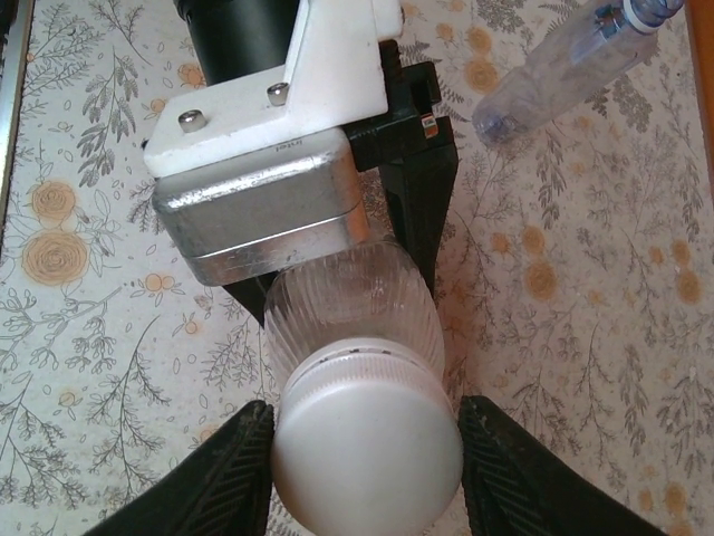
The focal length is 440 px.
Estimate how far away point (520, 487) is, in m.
0.061
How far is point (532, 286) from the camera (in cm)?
41.6
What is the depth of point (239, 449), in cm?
7.1
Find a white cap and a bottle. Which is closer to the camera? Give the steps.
White cap: at (368, 460), depth ~ 8.3 cm
Bottle: at (608, 36), depth ~ 28.5 cm
Comparison: 8.3 < 28.5
Closer to the camera: white cap
